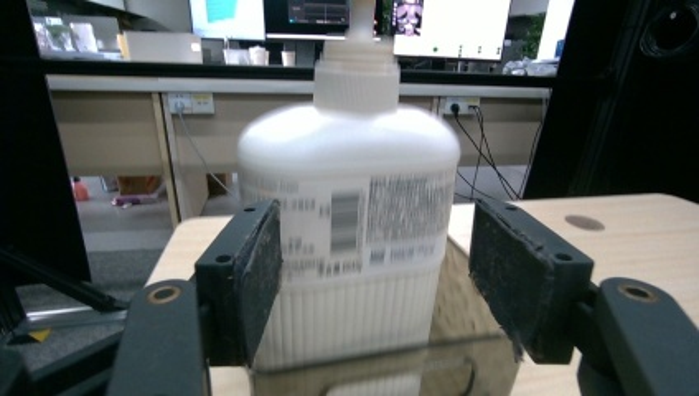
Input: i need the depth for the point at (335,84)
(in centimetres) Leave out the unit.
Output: 16
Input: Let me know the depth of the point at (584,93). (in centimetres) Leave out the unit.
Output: 125
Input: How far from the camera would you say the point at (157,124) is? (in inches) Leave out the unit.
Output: 56
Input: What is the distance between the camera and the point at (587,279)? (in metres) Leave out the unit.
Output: 0.07
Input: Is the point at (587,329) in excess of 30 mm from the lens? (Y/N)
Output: Y
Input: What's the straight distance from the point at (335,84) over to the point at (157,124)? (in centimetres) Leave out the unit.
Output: 150
